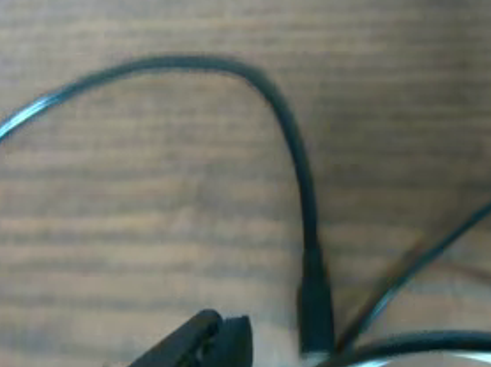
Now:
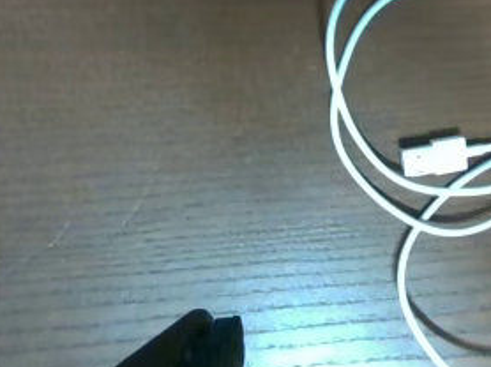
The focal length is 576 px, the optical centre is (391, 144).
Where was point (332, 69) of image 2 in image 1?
out of view
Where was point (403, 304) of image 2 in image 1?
out of view
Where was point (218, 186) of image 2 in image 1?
out of view
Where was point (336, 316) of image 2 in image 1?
out of view
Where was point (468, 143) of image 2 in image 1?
out of view
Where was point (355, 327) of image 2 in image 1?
out of view
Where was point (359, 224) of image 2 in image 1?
out of view
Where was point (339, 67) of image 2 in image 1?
out of view
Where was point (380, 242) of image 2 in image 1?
out of view
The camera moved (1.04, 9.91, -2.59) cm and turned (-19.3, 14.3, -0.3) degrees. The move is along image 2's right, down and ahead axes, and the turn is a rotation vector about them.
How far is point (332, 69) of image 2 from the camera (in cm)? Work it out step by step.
Same point in image 1: out of view, so can't triangulate
Depth: about 21.7 cm
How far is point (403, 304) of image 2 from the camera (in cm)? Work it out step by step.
Same point in image 1: out of view, so can't triangulate
Depth: about 23.1 cm
